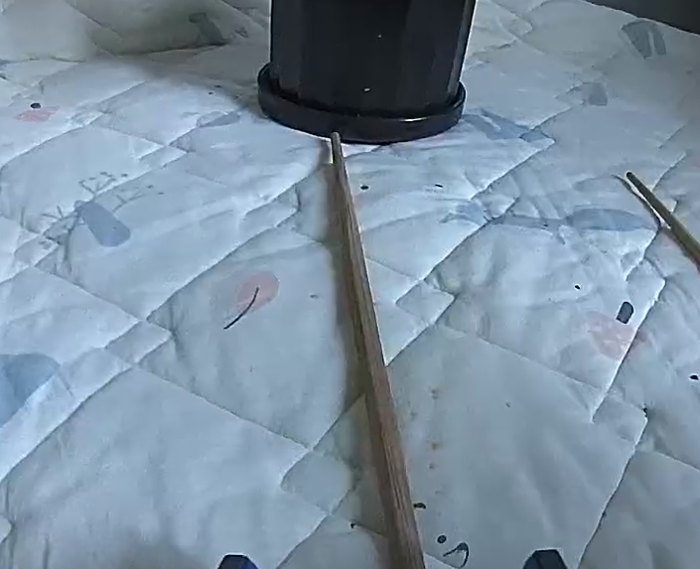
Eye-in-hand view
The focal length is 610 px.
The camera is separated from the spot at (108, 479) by 15 cm.
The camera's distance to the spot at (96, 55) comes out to 38 cm.
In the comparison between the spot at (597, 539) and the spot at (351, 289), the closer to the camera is the spot at (597, 539).
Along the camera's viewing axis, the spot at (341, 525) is 14 cm out.
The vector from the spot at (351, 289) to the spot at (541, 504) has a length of 9 cm.
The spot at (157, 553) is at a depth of 13 cm.
